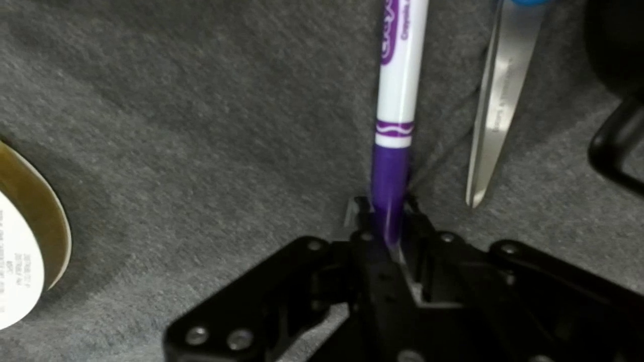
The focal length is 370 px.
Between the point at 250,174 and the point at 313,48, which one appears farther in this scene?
the point at 250,174

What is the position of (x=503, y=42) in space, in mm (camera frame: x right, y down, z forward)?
(68, -53, 140)

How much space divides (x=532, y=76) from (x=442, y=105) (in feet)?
0.12

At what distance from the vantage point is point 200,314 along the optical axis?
0.290 feet

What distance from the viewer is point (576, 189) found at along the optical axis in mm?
173

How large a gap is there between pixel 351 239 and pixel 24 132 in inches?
5.71

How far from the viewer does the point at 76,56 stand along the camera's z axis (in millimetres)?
144

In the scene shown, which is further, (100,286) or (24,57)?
(100,286)

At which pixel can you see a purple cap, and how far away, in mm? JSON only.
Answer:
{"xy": [390, 176], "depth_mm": 151}

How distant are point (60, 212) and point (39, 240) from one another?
1.7cm

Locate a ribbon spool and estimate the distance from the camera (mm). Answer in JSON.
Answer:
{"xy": [20, 251], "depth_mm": 156}

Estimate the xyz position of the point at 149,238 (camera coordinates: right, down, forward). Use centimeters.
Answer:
(-8.4, 2.7, 17.9)

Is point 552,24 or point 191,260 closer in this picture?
point 552,24

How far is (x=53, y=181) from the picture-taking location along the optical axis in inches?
6.54

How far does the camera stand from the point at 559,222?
0.18 metres

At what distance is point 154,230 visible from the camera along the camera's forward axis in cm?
17.8

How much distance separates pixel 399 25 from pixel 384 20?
1.3 cm

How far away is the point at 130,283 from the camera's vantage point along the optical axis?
0.19 m

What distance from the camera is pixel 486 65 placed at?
14.7cm
